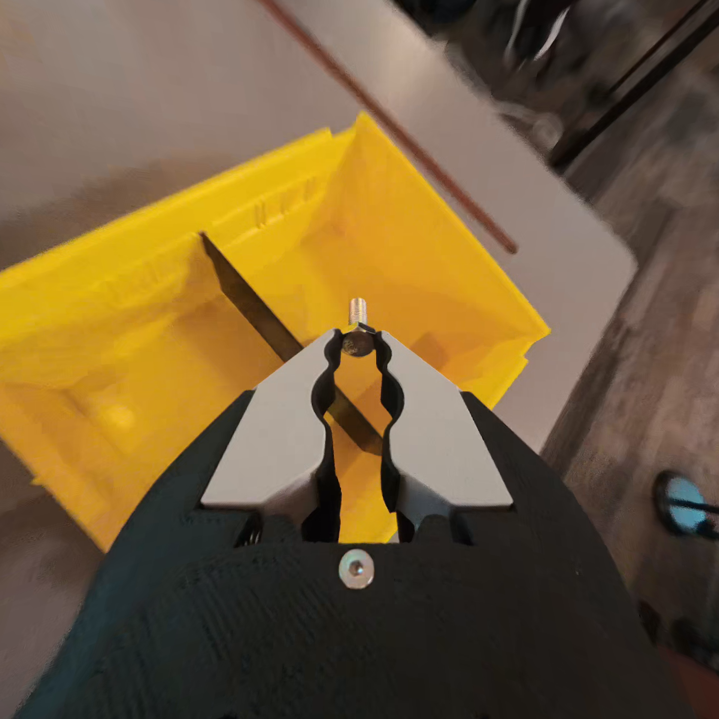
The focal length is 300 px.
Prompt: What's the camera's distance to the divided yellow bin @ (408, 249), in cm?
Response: 26.3 centimetres

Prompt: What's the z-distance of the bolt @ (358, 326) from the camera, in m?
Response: 0.140 metres

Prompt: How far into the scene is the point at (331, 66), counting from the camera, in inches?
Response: 14.3 inches

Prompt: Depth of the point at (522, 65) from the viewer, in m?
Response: 1.661 metres

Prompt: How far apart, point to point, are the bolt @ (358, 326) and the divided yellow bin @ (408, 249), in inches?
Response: 6.0 inches

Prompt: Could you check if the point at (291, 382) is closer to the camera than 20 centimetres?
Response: Yes

